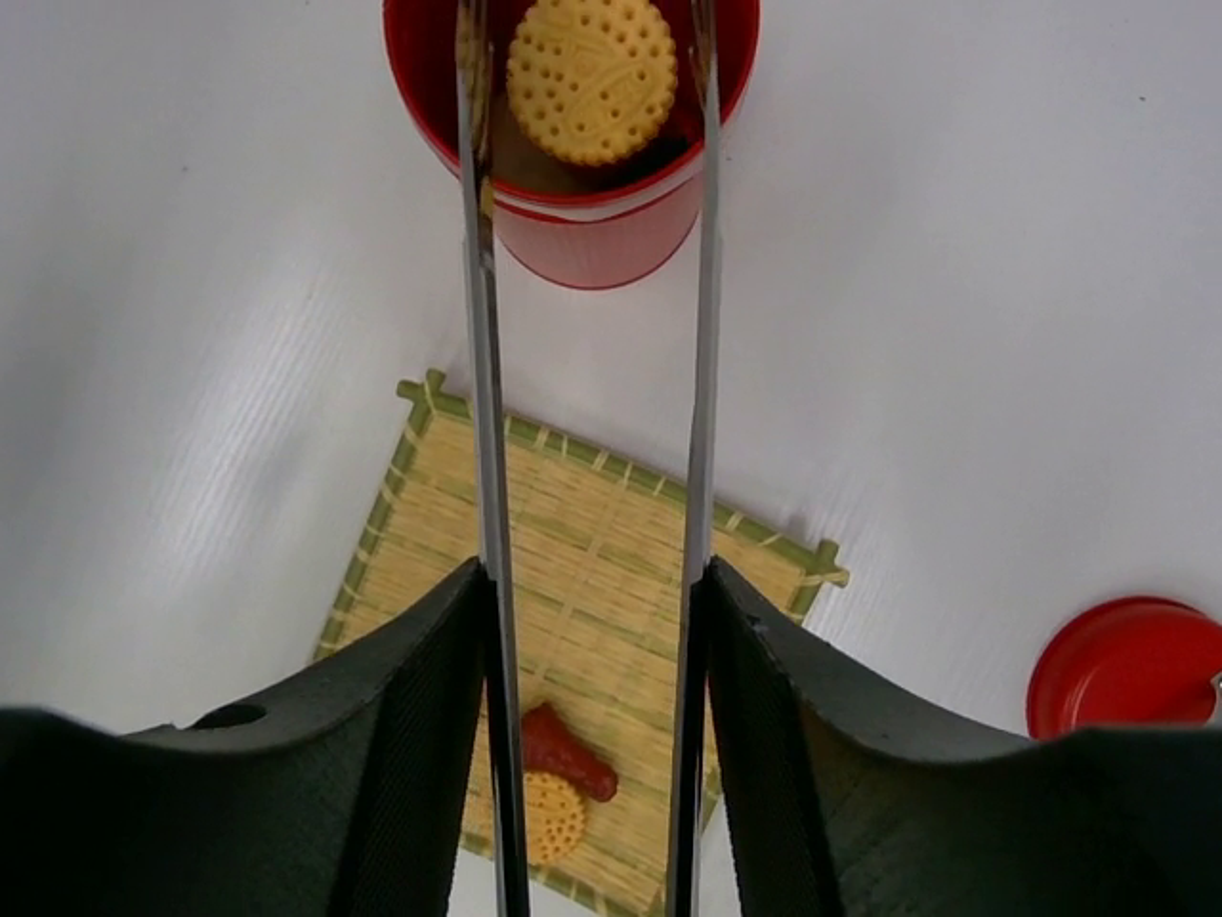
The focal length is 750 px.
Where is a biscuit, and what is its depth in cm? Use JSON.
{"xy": [554, 801], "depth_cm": 36.2}
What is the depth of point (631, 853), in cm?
36.9
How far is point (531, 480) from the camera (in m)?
0.36
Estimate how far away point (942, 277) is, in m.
0.36
